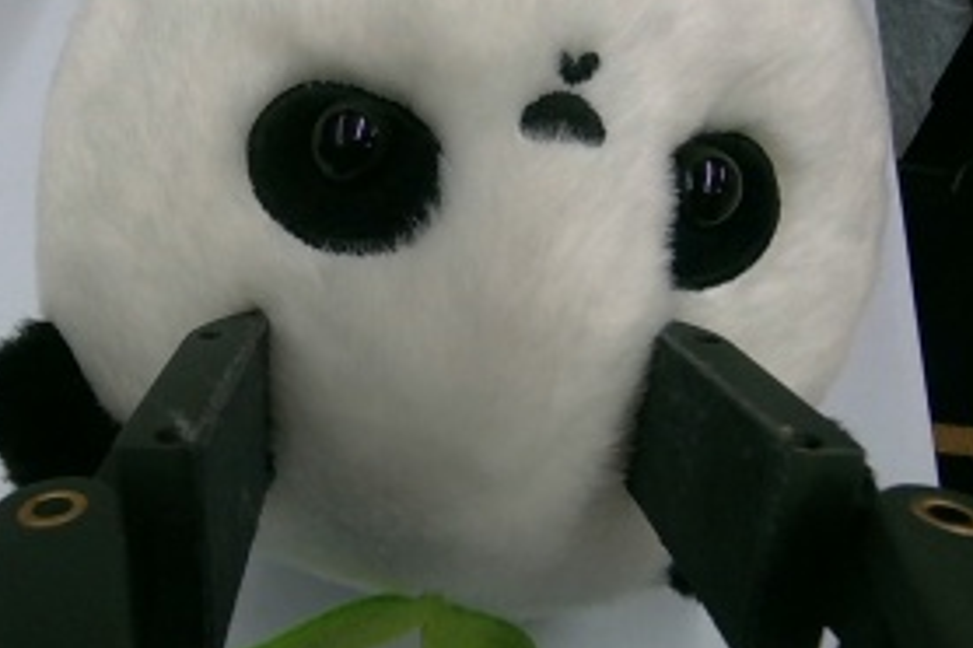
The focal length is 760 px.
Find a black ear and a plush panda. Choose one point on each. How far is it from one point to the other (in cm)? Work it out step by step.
Black ear: pixel (50, 429), depth ≈ 10.4 cm
Plush panda: pixel (477, 131), depth ≈ 8.8 cm
Gap across the image ≈ 6.8 cm
Depth gap = 10.4 − 8.8 = 1.6 cm
Total distance = √(gap across the image² + depth gap²) = √(6.8² + 1.6²) = 7.0 cm
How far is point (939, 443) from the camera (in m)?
0.261
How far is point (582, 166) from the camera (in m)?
0.097
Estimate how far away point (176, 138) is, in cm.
9.3
